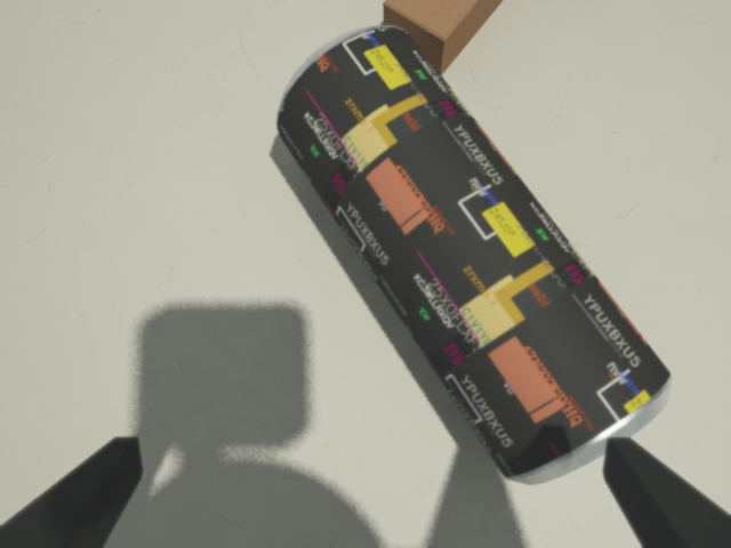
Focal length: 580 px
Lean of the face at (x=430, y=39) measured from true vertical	1 deg
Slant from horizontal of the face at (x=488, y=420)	62 deg
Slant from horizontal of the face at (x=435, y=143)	10 deg
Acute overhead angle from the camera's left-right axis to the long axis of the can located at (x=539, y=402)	58 deg
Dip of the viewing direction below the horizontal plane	75 deg
